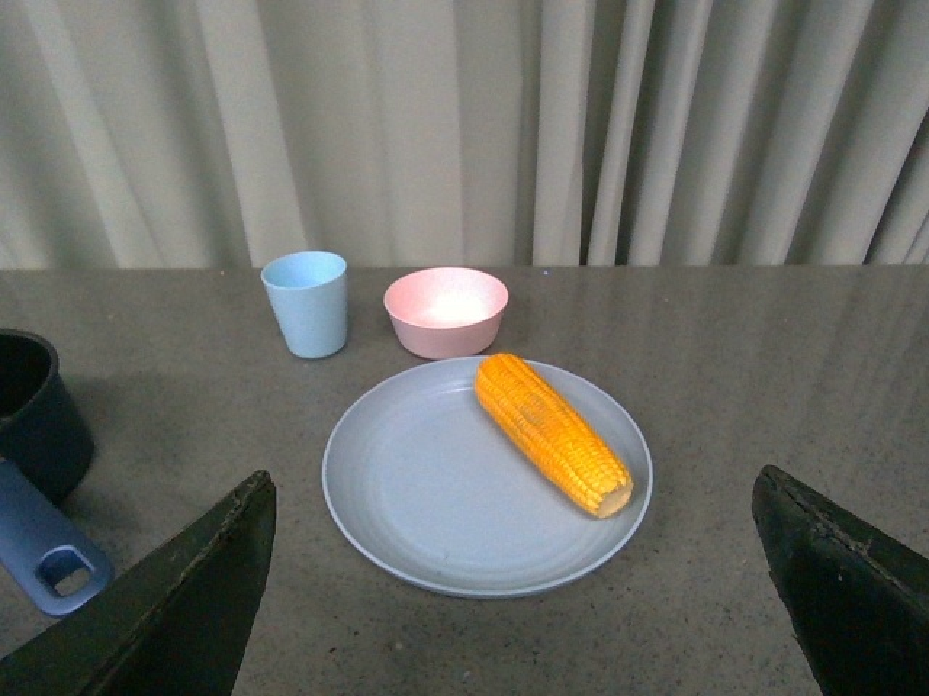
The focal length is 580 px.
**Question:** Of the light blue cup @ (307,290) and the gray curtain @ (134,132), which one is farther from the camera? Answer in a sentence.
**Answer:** That's the gray curtain.

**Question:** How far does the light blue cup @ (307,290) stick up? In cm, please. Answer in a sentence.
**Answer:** I'd say 8.4 cm.

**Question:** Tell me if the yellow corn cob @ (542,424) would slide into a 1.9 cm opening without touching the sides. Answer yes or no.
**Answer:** no

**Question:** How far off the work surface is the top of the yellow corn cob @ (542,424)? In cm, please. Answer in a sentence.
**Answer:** Its top is 5.6 cm up.

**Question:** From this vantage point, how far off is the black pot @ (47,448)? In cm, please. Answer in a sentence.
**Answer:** I'd estimate 39.3 cm.

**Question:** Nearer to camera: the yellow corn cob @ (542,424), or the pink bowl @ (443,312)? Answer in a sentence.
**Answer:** It's the yellow corn cob.

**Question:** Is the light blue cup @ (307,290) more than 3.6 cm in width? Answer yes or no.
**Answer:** yes

